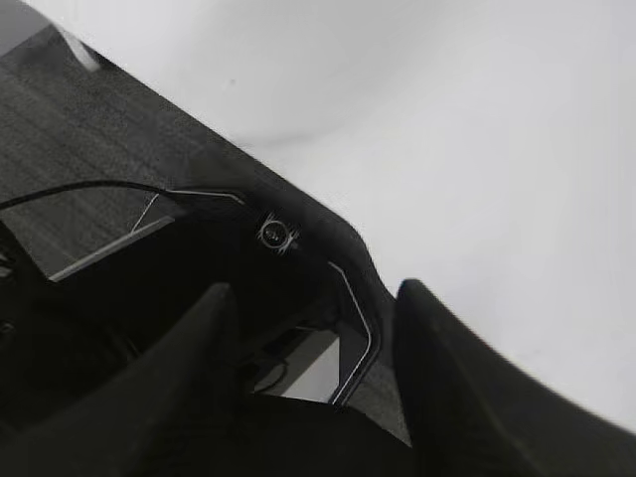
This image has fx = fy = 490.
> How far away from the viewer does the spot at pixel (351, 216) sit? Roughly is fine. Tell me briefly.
295 millimeters from the camera.
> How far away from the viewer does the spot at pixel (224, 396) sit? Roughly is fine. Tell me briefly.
107 millimeters from the camera.
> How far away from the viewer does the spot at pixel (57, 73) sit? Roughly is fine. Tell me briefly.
1160 millimeters from the camera.
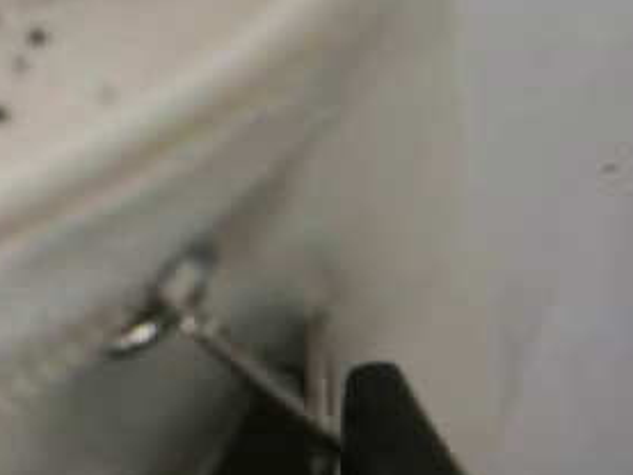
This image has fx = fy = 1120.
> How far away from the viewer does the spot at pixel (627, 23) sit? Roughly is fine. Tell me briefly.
237 millimeters from the camera.
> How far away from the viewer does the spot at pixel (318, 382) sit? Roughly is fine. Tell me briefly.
116 millimeters from the camera.
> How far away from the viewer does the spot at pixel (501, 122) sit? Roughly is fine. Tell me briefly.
231 millimeters from the camera.
